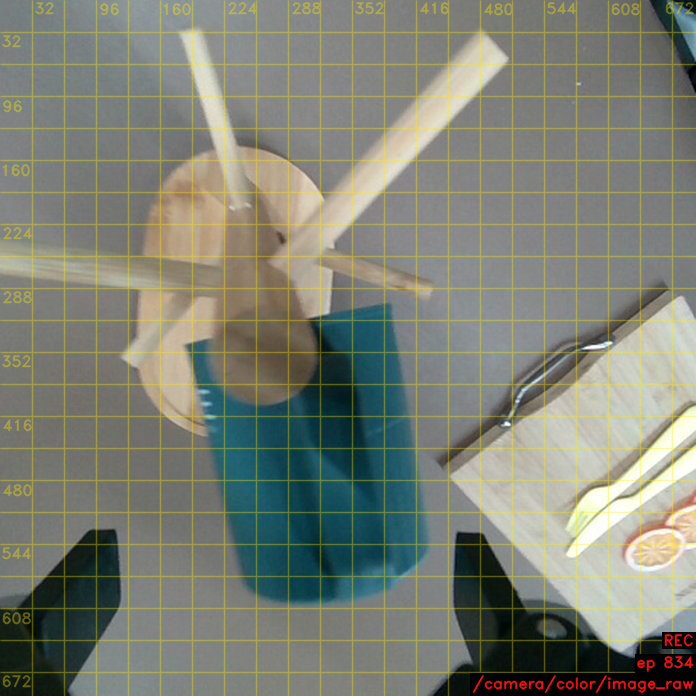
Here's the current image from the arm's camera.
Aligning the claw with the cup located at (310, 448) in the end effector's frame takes one centimetre to the right and three centimetres up.
